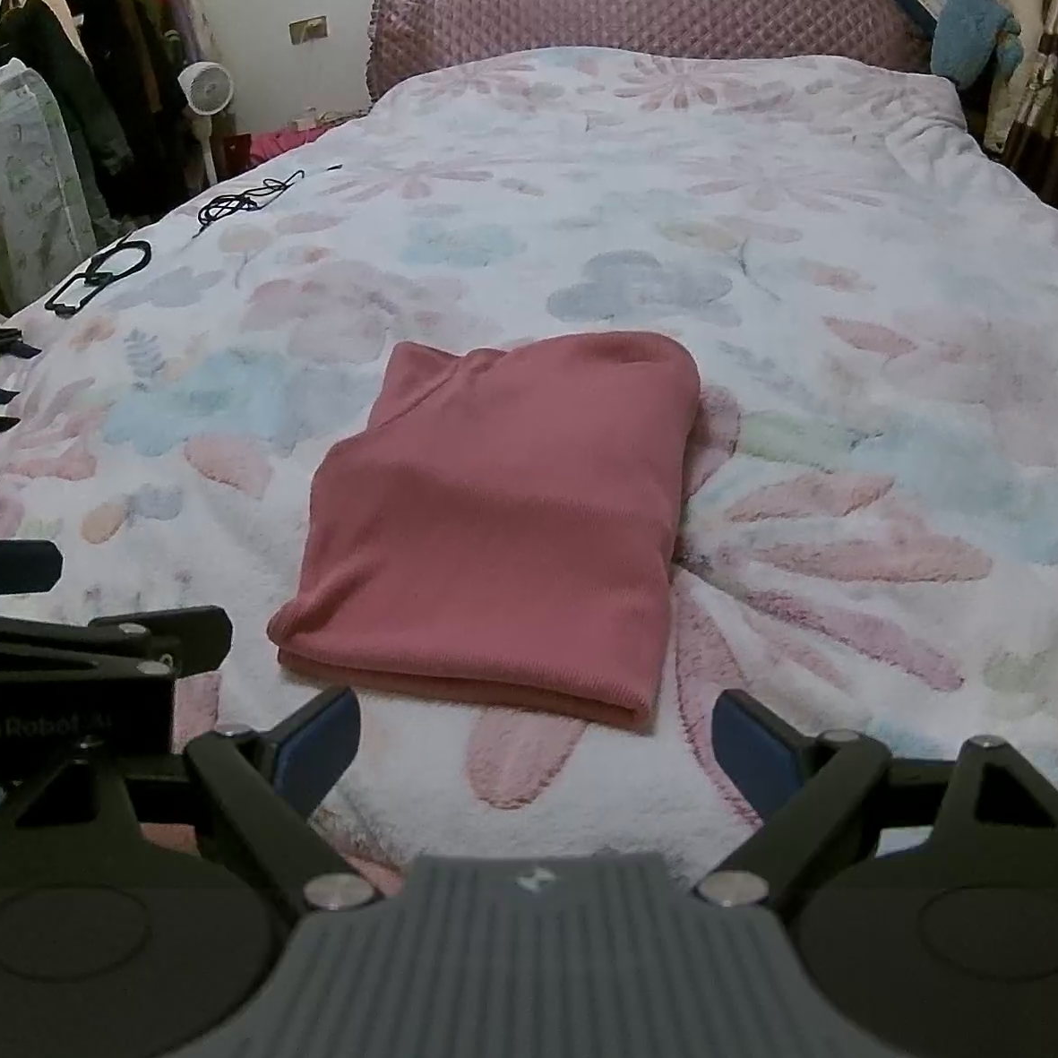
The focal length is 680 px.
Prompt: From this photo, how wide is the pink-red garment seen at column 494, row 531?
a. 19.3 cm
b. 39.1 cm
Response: a

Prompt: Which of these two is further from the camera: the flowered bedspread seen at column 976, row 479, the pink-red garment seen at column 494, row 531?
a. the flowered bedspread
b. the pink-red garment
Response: a

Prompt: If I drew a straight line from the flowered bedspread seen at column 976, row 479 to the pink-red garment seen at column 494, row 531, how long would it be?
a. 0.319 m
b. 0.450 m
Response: a

